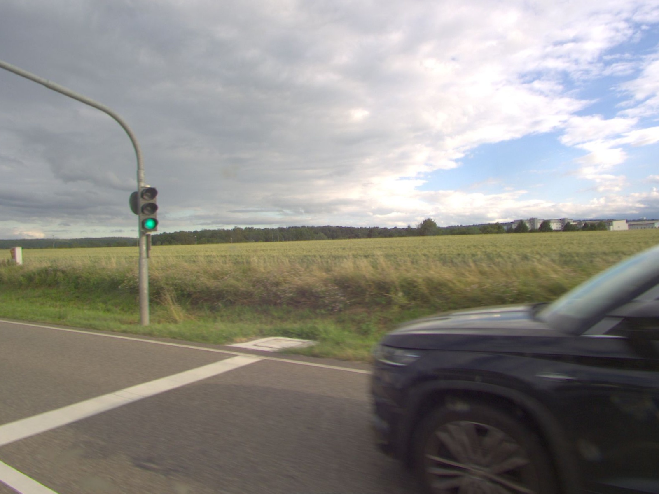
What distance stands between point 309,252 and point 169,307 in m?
10.1

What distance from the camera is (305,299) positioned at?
1162cm

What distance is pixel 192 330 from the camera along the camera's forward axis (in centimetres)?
857

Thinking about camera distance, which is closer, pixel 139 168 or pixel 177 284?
pixel 139 168

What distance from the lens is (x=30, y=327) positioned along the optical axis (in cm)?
1004

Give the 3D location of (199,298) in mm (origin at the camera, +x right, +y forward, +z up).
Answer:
(-4479, 13767, -1688)

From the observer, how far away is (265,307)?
1202cm

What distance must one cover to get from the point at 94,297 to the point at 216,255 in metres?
8.50

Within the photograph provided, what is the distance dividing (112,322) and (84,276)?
33.5ft

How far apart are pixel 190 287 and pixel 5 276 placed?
16.7 meters

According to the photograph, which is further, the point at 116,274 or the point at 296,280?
the point at 116,274

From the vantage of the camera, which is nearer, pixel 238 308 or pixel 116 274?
pixel 238 308

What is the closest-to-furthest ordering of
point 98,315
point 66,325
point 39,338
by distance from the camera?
point 39,338 → point 66,325 → point 98,315

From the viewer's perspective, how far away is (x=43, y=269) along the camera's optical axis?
20.9m

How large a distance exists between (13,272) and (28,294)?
194 inches

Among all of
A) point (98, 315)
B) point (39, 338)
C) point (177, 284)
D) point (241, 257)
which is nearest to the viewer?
point (39, 338)

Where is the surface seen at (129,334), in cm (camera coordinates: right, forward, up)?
(-437, 875, -183)

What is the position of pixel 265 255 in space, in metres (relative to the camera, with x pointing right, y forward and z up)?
(-3.67, 22.71, -0.46)

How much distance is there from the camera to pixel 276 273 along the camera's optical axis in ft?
42.0

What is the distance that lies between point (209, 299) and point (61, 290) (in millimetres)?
10171

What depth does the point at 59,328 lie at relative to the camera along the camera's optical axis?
9702 mm

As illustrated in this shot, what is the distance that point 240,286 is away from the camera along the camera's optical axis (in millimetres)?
13023

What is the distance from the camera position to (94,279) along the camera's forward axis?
18054 mm
